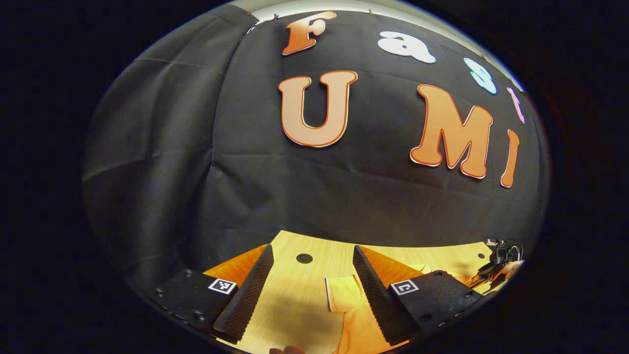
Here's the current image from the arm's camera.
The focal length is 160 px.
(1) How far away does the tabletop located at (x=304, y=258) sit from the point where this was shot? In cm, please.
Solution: 46.6 centimeters
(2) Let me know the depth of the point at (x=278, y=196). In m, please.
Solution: 0.606 meters
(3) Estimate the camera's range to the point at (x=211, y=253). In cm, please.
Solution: 51.8 centimeters
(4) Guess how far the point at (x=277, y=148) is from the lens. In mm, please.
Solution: 564 millimeters
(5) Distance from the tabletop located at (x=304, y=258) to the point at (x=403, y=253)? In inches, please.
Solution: 15.0 inches
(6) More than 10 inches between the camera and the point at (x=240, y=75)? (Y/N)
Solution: Y
